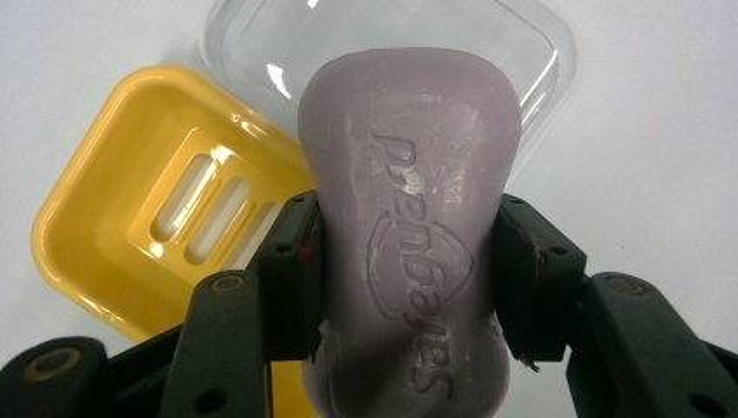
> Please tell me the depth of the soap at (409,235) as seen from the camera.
7.4 cm from the camera.
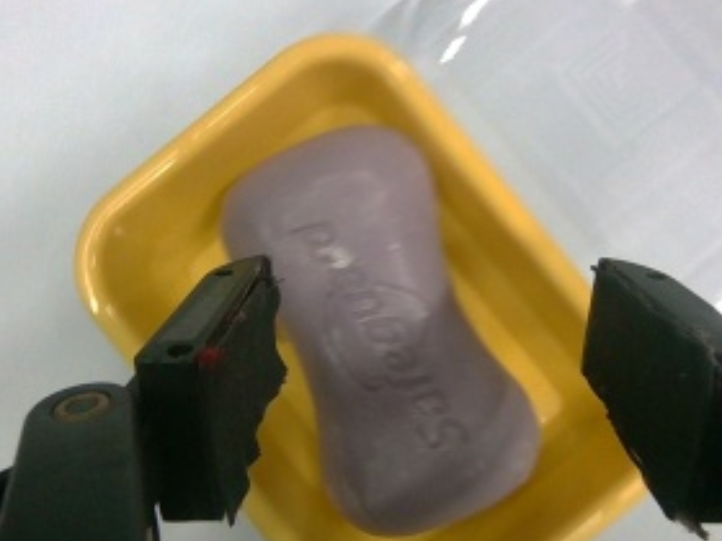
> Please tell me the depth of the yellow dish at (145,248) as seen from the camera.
14.2 cm from the camera.
